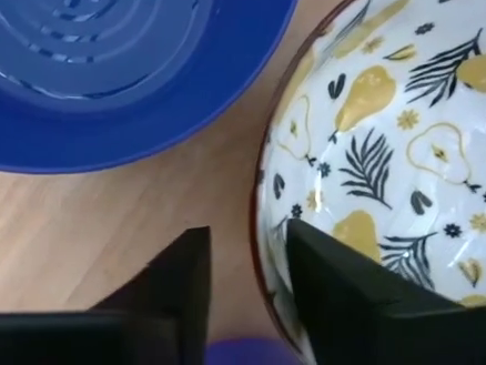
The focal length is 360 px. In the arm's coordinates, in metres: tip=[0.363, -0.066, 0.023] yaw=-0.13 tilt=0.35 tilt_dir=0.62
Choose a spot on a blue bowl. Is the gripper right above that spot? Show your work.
Blue bowl: pixel (76, 56)
Where the gripper would land: (244, 231)
Offset right in the picture ~ -0.049 m
Offset up in the picture ~ 0.056 m
Picture right, in the arm's axes = (cos(yaw), sin(yaw)) = (cos(-0.13), sin(-0.13)) = (0.992, -0.130)
Picture up, in the arm's axes = (-sin(yaw), cos(yaw)) = (0.130, 0.992)
Move = offset right * picture right + offset up * picture up = -0.049 * (0.992, -0.130) + 0.056 * (0.130, 0.992) = (-0.041, 0.062) m
New position = tip + move = (0.363, -0.066) + (-0.041, 0.062) = (0.322, -0.004) m
Length of the move = sqrt((-0.041)**2 + 0.062**2) = 0.074 m
Lined up (within 0.02 m)? 0.074 >= 0.02, so no
